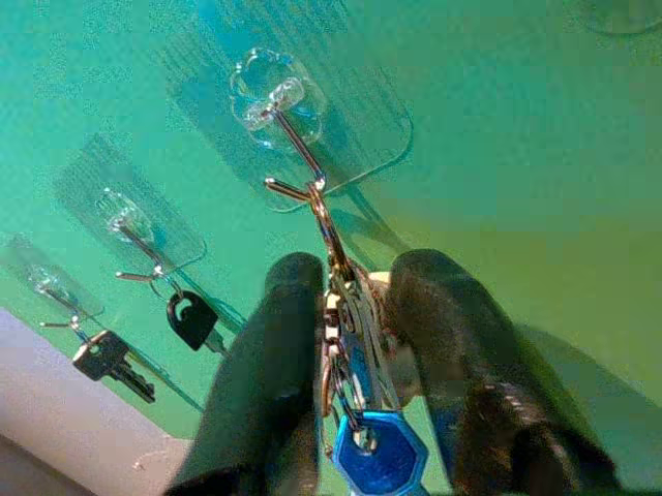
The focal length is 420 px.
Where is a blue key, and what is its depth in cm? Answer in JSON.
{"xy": [389, 469], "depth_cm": 9.6}
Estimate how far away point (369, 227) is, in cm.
13.1
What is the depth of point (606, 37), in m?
0.082
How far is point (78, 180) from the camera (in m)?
0.170
